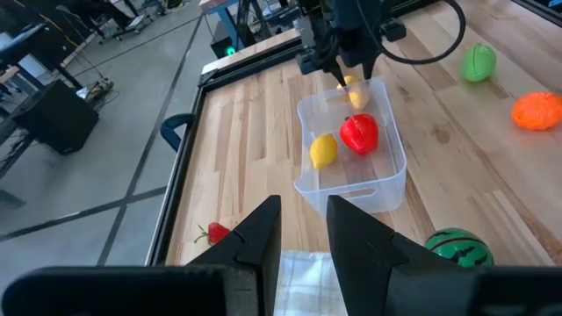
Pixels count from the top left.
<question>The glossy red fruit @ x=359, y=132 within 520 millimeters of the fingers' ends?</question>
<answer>Yes.</answer>
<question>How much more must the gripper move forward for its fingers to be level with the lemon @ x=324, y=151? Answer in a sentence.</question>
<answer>The fingertips would come level with the lemon @ x=324, y=151 after a forward move of 34.9 centimeters.</answer>
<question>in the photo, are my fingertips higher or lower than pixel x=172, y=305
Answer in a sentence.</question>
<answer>In the photo, the fingertips appear higher than pixel x=172, y=305.</answer>
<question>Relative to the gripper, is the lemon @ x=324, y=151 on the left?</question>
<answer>No.</answer>
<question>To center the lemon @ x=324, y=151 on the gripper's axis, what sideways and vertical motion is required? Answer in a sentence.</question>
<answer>To line the gripper up with the lemon @ x=324, y=151 in its own frame, it should move 5.6 centimeters to the right and 9.0 centimeters down.</answer>
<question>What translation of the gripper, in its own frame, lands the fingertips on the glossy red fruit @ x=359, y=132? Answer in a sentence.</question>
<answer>The fingertips will meet the glossy red fruit @ x=359, y=132 after a gripper-frame move of 10.7 centimeters to the right, 5.5 centimeters down and 33.4 centimeters forward.</answer>
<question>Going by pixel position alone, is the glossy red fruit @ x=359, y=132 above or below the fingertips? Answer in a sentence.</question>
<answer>The glossy red fruit @ x=359, y=132 appears above the fingertips in the shot.</answer>
